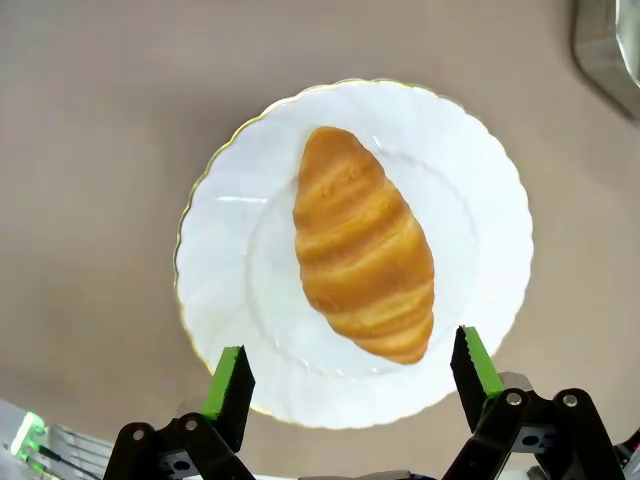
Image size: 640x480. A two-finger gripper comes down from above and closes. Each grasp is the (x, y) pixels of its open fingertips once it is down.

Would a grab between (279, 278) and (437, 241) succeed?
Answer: Yes

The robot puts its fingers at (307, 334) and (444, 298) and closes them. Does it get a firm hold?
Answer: Yes

